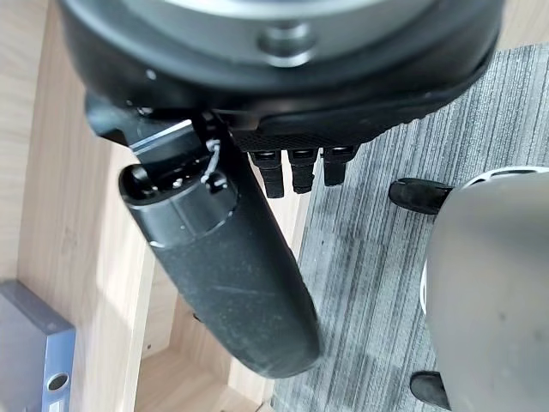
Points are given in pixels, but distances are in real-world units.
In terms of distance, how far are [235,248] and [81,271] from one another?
37.2 centimetres

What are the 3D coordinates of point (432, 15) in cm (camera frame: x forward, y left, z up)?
(4.0, -2.5, 3.1)

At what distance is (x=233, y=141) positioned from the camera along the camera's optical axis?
0.067 m

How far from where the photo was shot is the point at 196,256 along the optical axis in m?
0.063

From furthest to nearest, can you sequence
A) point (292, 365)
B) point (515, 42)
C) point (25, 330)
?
1. point (515, 42)
2. point (25, 330)
3. point (292, 365)

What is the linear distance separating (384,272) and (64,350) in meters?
0.579

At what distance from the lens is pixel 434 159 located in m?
0.536

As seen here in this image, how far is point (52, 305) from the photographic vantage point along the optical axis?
37.8 centimetres

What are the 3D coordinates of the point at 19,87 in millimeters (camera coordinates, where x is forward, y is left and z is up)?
(384, 382, 191)

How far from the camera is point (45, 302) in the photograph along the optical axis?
0.387m

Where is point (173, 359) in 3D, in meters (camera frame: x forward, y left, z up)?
(0.705, 0.272, -0.390)

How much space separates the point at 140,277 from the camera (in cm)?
28.8

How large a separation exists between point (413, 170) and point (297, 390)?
0.607m

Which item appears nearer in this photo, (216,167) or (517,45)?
(216,167)

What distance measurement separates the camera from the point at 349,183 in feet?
2.030

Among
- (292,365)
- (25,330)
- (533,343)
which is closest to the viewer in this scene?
(292,365)

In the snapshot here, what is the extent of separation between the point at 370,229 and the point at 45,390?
608 millimetres

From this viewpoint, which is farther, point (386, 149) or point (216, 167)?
point (386, 149)

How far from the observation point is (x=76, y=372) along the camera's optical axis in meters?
0.341

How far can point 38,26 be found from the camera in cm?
38.9

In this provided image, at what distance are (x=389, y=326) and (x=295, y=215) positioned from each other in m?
0.326

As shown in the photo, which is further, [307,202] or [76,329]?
[307,202]

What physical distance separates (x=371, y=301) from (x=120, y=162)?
1.859ft
